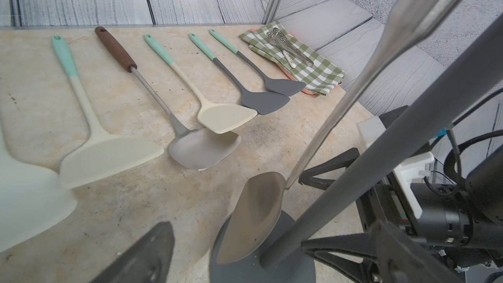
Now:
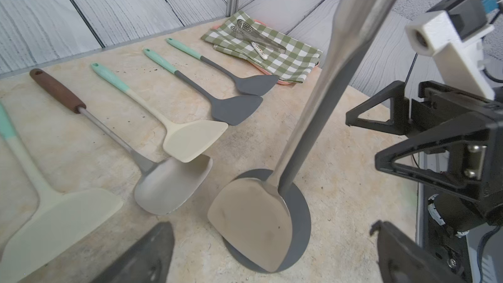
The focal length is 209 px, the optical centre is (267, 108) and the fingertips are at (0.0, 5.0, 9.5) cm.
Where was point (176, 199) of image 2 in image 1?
[204, 162]
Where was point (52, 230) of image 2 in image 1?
[98, 159]
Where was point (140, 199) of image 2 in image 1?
[174, 154]
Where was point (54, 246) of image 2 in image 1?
[99, 171]
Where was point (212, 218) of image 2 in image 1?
[232, 190]
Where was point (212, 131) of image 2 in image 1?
[243, 114]
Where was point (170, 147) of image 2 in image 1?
[203, 119]
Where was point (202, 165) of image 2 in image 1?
[229, 141]
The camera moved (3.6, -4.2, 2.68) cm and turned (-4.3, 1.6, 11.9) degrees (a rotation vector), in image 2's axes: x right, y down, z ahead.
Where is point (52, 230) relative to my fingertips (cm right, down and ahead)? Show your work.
In image 1: (98, 159)
Lens distortion: small
Corrected for the turn = (98, 159) rotated by (4.3, -1.6, -11.9) degrees = (105, 178)
Disparity in x = 105 − 52 = 53 px
Pixels from centre = 105 − 267 = -162 px
Depth = (focal length × move right − pixels from centre × move ahead) ÷ disparity = (209 × 3.6 − (-162) × 2.68) ÷ 53 = (752.4 − (-434.16)) ÷ 53 = 1186.56 ÷ 53 = 22.4 cm
Right of the camera ≈ -23.2 cm
Down from the camera ≈ 12.1 cm
From the fingertips = (right, down, depth) − fingertips = (-23.2, 12.1, 22.4) − (0.0, 5.0, 9.5) = (-23.2, 7.1, 12.9) cm
Would the fingertips close on that exact spot? no
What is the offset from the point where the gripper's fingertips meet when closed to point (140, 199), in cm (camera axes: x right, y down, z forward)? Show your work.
In image 1: (174, 154)
Lens distortion: small, but non-square pixels can throw off triangulation
Depth by eye ≈ 26.3 cm
Right of the camera ≈ -16.0 cm
Down from the camera ≈ 10.6 cm
From the fingertips = (right, down, depth) − fingertips = (-16.0, 10.6, 26.3) − (0.0, 5.0, 9.5) = (-16.0, 5.6, 16.8) cm
Would the fingertips close on that exact spot? no
